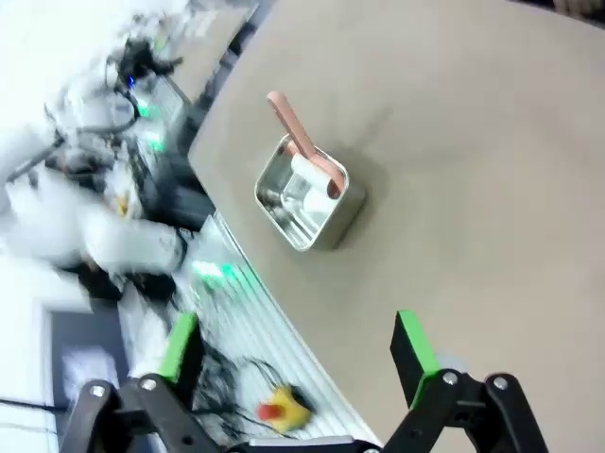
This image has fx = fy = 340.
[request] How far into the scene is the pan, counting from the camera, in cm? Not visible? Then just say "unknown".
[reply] 55.6 centimetres
